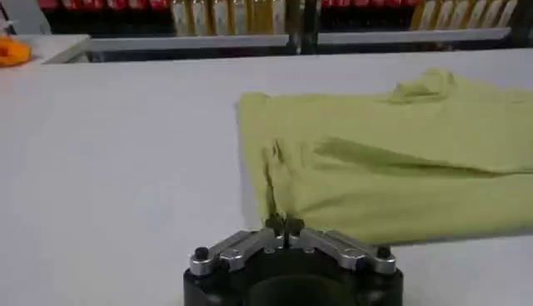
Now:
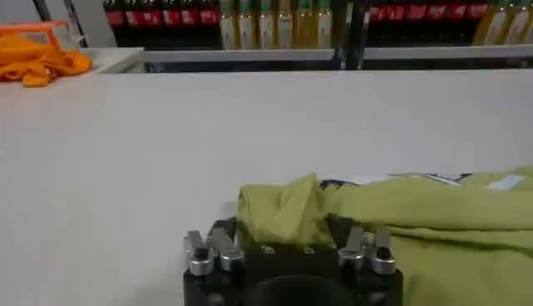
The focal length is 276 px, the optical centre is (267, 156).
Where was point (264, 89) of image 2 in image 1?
[234, 75]
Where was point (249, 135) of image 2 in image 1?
[231, 121]
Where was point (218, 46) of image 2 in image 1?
[171, 33]
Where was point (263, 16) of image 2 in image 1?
[217, 1]
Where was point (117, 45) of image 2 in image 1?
[53, 32]
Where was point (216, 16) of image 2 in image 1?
[167, 0]
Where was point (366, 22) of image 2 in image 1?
[318, 9]
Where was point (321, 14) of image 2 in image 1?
[274, 0]
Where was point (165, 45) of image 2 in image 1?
[111, 32]
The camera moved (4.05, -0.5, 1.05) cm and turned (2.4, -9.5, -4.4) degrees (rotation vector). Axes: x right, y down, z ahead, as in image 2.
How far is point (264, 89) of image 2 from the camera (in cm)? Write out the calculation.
In image 1: (234, 75)
Lens distortion: small
Corrected for the turn = (234, 75) rotated by (-2.4, 9.5, 4.4) degrees = (286, 87)
Shift in x = 286 - 264 = 22 px
Pixels from centre = 286 - 267 = 19 px
Depth = (focal length · move right - pixels from centre · move ahead) / shift = (276 · 4.05 - 19 · 1.05) / 22 = (1117.8 - 19.95) / 22 = 1097.85 / 22 = 49.9 cm
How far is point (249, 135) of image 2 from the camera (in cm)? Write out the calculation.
In image 1: (231, 121)
Lens distortion: small
Corrected for the turn = (231, 121) rotated by (-2.4, 9.5, 4.4) degrees = (279, 132)
Shift in x = 279 - 249 = 30 px
Pixels from centre = 279 - 267 = 12 px
Depth = (focal length · move right - pixels from centre · move ahead) / shift = (276 · 4.05 - 12 · 1.05) / 30 = (1117.8 - 12.6) / 30 = 1105.2 / 30 = 36.8 cm
